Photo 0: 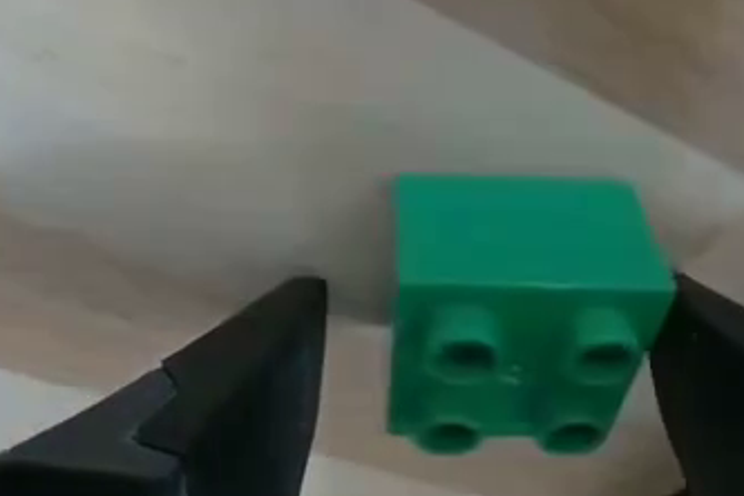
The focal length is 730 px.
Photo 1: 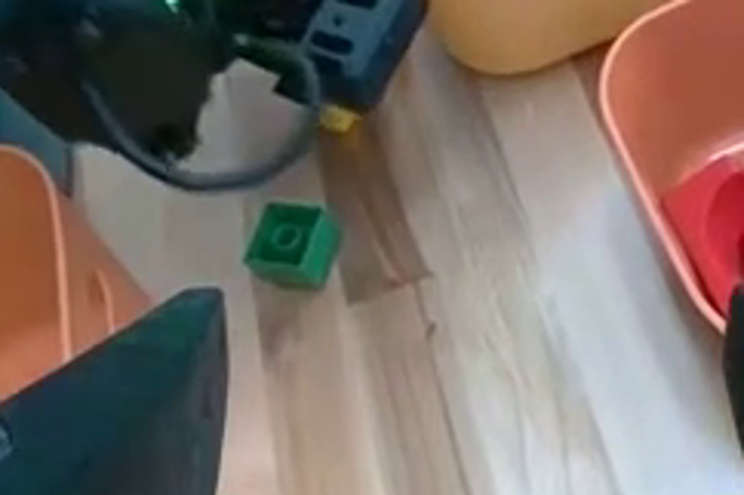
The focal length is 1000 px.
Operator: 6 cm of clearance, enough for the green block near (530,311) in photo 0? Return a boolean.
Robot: True
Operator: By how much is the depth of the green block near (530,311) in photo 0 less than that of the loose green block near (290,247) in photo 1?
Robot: 36.0 cm
